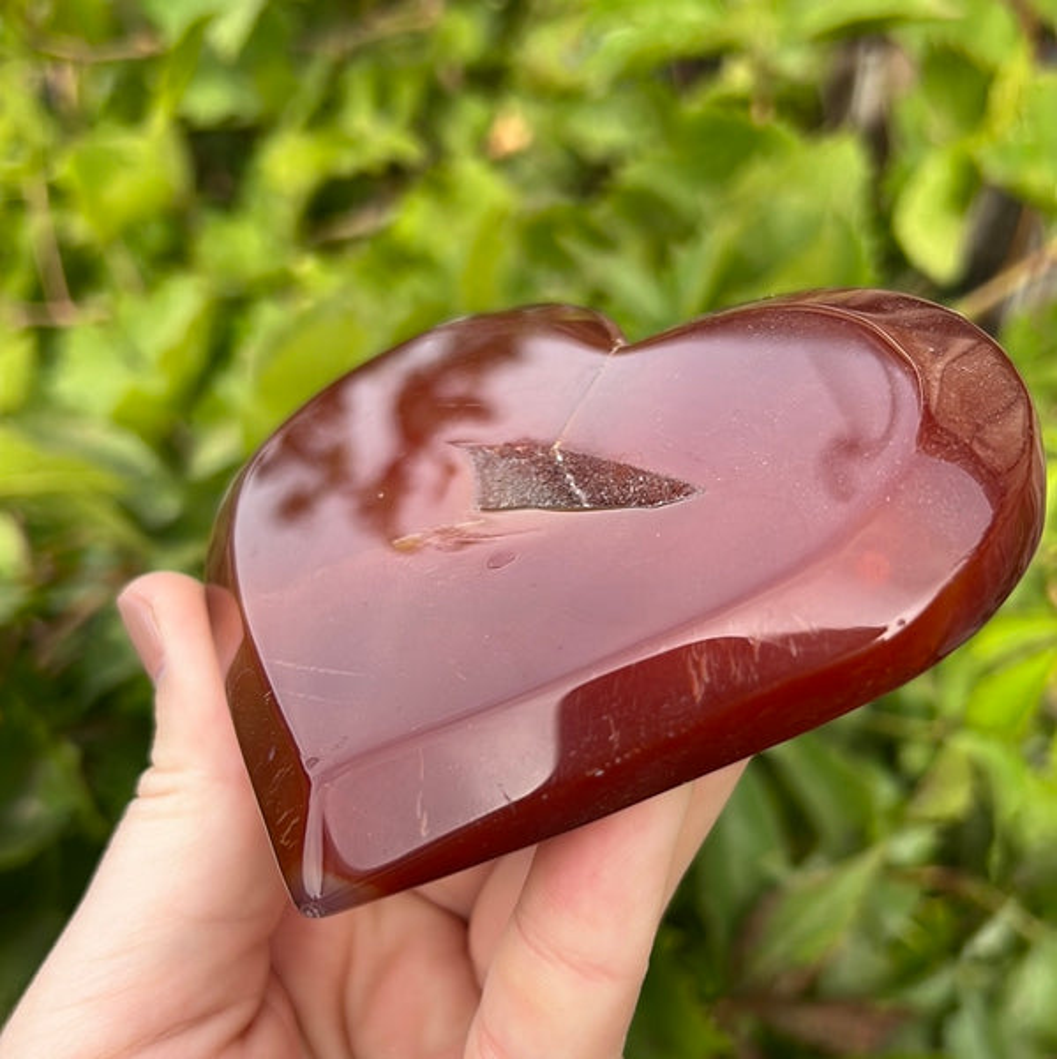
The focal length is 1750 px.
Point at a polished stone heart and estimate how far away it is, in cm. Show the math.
Position in the image: (606, 567)
Edge pixels: (232, 708), (1029, 405)
Size in pixels = sqrt((1029 - 232)^2 + (708 - 405)^2) = 853 px
True size: about 10.8 cm
Distance from the camera = focal length * true size / size in pixels = 1750 * 10.8 / 853 = 22.2 cm
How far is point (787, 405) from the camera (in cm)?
22.5
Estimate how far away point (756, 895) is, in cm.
32.5
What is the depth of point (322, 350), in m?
0.307
